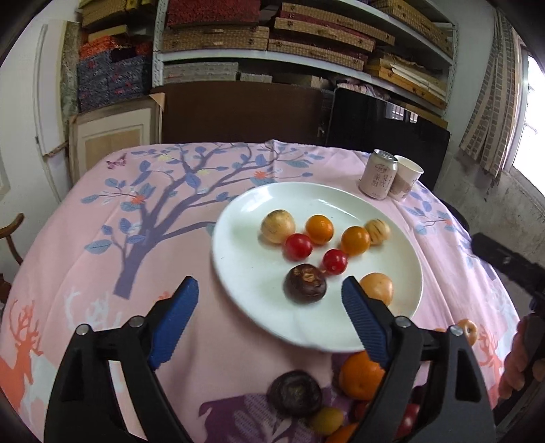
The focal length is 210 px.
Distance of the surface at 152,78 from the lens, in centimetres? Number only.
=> 77.8
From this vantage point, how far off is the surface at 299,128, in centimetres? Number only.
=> 101.7
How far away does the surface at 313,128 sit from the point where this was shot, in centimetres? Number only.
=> 102.6
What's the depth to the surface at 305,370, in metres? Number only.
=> 0.150
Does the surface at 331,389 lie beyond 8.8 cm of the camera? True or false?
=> true
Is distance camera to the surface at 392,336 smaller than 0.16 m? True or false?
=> true
